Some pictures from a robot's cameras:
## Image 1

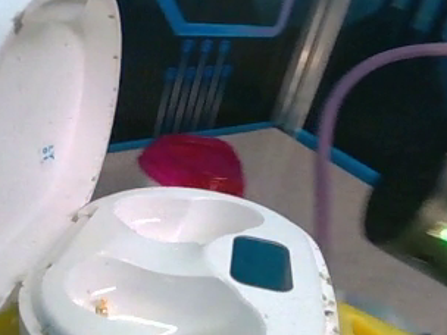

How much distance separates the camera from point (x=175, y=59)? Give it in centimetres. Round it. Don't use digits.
seventy-six centimetres

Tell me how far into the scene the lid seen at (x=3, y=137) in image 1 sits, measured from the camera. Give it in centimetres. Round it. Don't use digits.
eight centimetres

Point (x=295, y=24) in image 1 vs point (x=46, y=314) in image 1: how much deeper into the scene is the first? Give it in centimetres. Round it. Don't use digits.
eighty-four centimetres

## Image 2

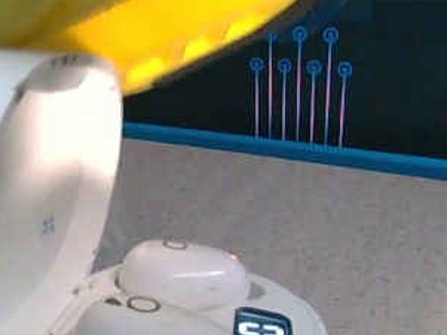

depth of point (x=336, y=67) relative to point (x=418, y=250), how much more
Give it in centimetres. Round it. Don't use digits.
twenty centimetres

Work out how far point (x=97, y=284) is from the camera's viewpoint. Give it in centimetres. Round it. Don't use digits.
eight centimetres

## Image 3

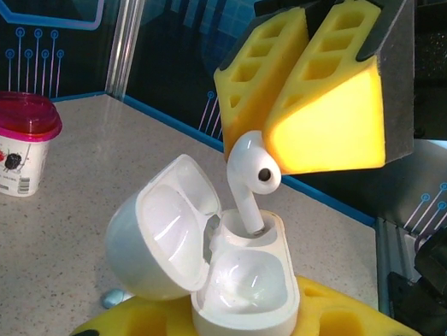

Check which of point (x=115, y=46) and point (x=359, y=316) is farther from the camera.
point (x=115, y=46)

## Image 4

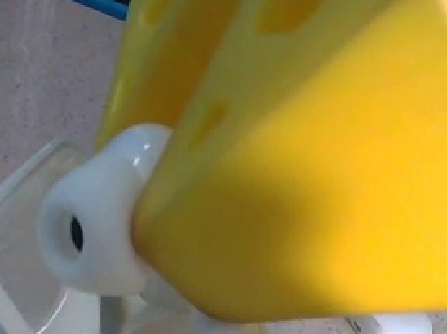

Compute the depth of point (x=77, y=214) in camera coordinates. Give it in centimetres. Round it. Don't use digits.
six centimetres

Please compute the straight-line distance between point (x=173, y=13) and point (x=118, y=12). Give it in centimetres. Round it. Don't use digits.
seventy-seven centimetres

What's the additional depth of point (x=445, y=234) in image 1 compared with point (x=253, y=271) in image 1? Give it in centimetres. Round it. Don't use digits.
fourteen centimetres

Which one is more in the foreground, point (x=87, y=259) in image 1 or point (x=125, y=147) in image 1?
point (x=87, y=259) in image 1

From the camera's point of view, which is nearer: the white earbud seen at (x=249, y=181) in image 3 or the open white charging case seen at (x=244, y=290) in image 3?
the open white charging case

